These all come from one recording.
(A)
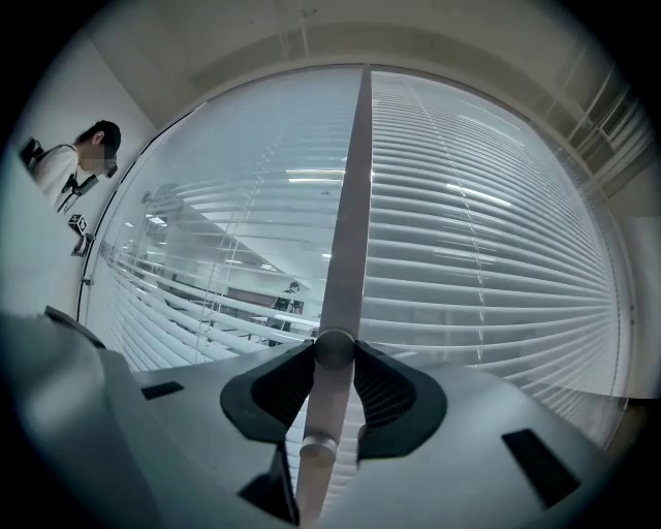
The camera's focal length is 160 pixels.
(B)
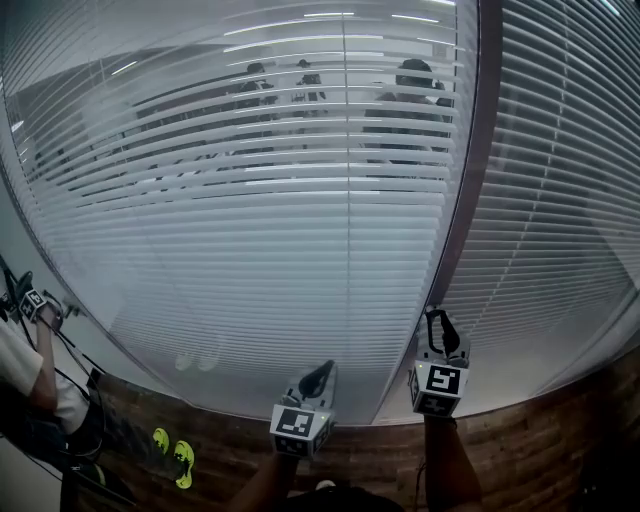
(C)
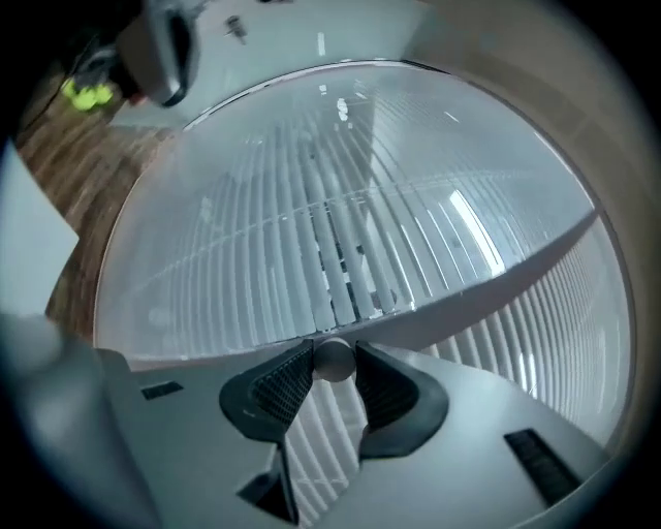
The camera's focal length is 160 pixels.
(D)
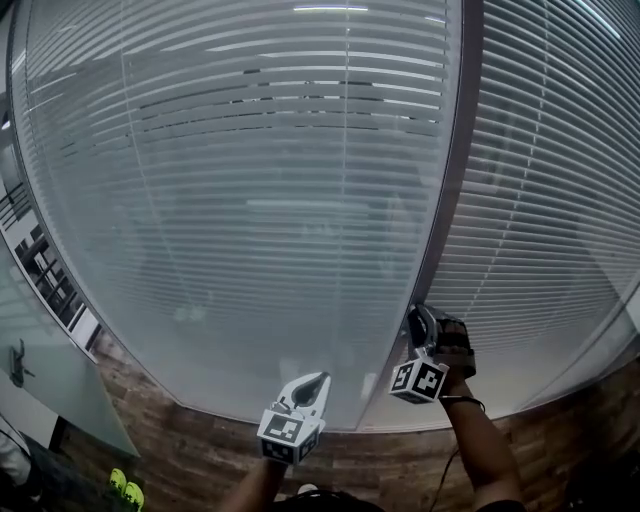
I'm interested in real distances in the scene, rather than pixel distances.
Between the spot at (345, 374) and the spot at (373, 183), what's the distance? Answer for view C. That's roughly 22.1cm.
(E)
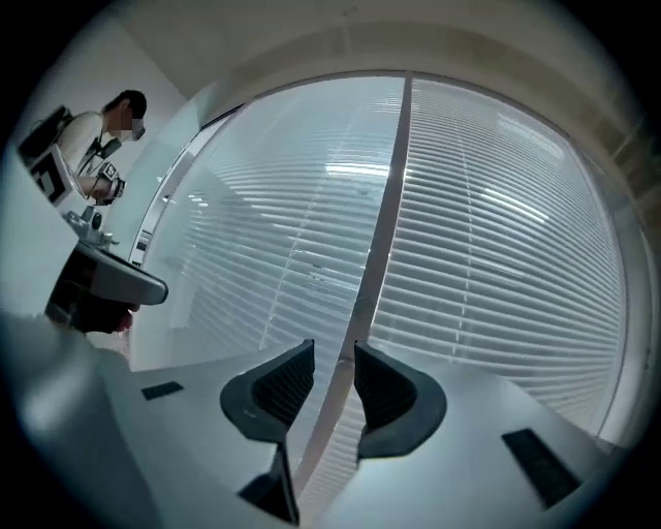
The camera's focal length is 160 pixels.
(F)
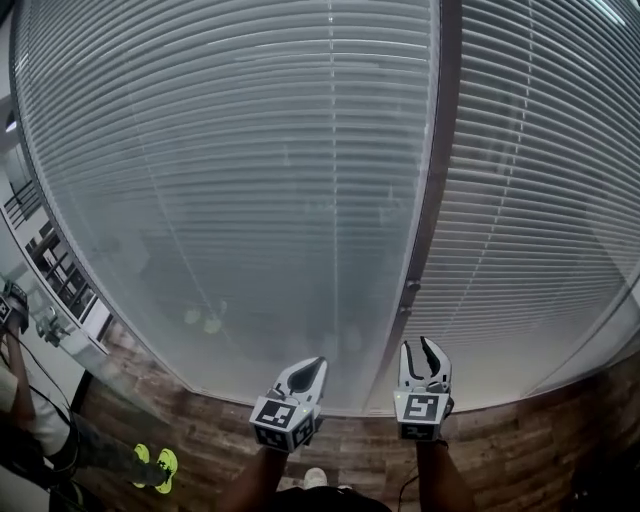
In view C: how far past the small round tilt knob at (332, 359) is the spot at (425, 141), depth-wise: Just about 12.0cm.
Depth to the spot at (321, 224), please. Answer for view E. Maybe 32.0cm.
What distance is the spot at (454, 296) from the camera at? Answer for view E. 21.1cm from the camera.
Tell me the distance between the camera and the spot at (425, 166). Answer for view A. 19.6cm.
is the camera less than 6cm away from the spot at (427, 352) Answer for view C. no
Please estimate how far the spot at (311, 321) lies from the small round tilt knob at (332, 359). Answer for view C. Approximately 4.7cm.
